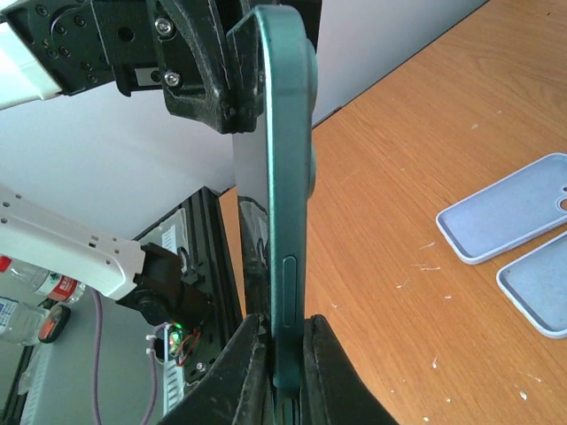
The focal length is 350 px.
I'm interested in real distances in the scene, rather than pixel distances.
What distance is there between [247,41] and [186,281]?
0.578 metres

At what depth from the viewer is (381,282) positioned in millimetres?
418

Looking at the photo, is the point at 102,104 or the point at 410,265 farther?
the point at 102,104

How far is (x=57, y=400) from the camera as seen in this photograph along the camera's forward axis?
63.8 cm

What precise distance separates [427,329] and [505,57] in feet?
1.361

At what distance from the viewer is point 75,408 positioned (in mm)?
596

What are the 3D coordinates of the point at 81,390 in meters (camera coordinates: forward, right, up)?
(0.613, -0.360, -0.322)

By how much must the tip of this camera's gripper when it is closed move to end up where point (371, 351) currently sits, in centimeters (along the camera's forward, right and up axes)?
(28.4, 9.6, -12.3)

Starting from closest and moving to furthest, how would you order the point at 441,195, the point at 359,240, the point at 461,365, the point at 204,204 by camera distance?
the point at 461,365 → the point at 441,195 → the point at 359,240 → the point at 204,204

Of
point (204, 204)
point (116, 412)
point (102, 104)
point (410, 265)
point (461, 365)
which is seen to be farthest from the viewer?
point (204, 204)

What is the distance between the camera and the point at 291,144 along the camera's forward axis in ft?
0.203

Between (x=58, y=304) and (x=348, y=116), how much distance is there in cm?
78.0

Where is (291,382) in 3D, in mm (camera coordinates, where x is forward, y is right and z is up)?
(62, 2, -31)

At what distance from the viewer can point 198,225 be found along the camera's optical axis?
2.284ft

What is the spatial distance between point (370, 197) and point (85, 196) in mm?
586

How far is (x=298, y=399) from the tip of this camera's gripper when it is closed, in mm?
38

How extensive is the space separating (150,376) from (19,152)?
1.537 feet

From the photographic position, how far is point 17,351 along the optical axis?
82.6 centimetres

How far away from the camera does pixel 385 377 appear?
0.357 meters

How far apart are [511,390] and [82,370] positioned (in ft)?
2.251

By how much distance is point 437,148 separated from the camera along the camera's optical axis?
1.576 ft

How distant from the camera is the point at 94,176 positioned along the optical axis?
700 mm

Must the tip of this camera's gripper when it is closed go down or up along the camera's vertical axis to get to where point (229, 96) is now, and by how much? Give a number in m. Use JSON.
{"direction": "up", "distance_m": 0.065}

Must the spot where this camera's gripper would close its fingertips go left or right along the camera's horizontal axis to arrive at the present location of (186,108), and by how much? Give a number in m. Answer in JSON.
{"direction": "left", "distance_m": 0.042}

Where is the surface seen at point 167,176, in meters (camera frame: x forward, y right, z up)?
(0.741, -0.246, 0.073)

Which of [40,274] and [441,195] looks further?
[40,274]

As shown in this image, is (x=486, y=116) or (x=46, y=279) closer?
(x=486, y=116)
